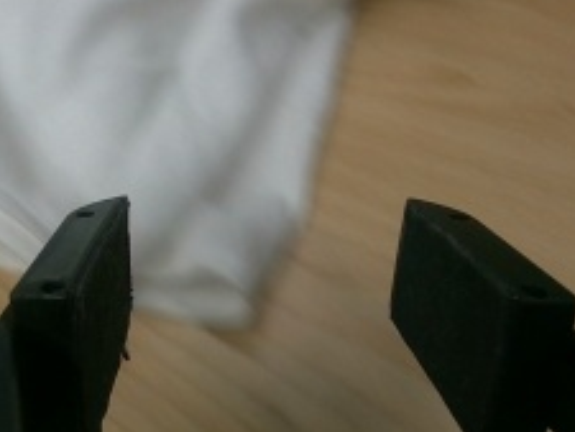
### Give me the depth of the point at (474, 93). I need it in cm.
The camera is 20.5 cm from the point at (474, 93).

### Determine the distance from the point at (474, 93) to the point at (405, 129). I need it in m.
Around 0.030 m.

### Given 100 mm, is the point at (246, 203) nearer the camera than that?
No.

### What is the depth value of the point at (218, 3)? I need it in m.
0.221 m.

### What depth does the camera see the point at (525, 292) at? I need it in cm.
Close to 7.4 cm.

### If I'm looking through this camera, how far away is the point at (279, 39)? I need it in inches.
Close to 8.6 in.

